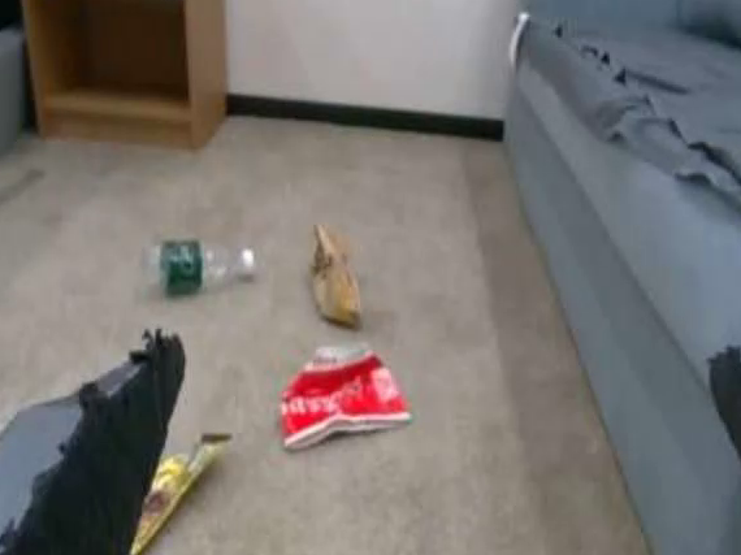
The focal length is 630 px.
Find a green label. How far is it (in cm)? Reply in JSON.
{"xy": [181, 254], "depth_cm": 100.7}
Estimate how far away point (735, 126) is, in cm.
70.2
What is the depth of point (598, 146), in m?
0.834
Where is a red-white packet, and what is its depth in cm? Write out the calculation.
Location: (346, 390)
Edge pixels: (280, 405), (393, 379)
Apparent span = √((393 - 280)² + (405 - 379)²) = 116 px
Physical span ≈ 15.4 cm
Distance from the camera = focal length × physical span / apparent span = 630 × 15.4 / 116 = 83.6 cm
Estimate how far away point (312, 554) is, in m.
0.656
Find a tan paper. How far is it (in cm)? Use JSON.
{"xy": [337, 293], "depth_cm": 99.8}
